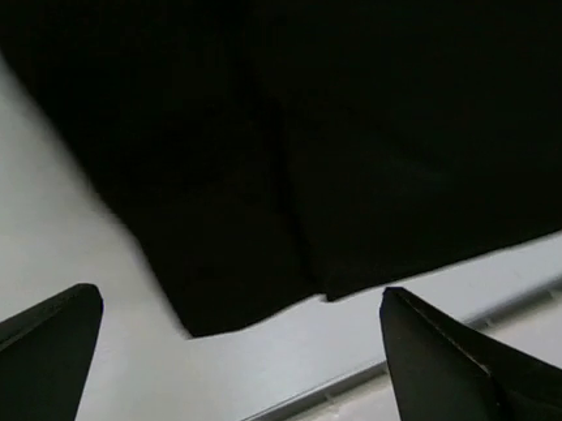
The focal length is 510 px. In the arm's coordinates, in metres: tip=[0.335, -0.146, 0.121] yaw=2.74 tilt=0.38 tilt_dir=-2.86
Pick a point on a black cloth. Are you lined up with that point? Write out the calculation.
Black cloth: at (337, 110)
Going straight down, the gripper lands at: (178, 144)
Offset right in the picture ≈ 0.074 m
Offset up in the picture ≈ 0.008 m
Picture right, in the arm's axes = (cos(yaw), sin(yaw)) = (cos(2.74), sin(2.74)) = (-0.920, 0.391)
Picture up, in the arm's axes = (-sin(yaw), cos(yaw)) = (-0.391, -0.920)
Move = offset right × picture right + offset up × picture up = 0.074 × (-0.920, 0.391) + 0.008 × (-0.391, -0.920) = (-0.071, 0.022) m
Goal = tip + move = (0.335, -0.146) + (-0.071, 0.022) = (0.264, -0.124) m
Distance to move = √((-0.071)² + 0.022²) = 0.074 m
Lined up (within 0.02 m)? 0.074 ≥ 0.02, so no
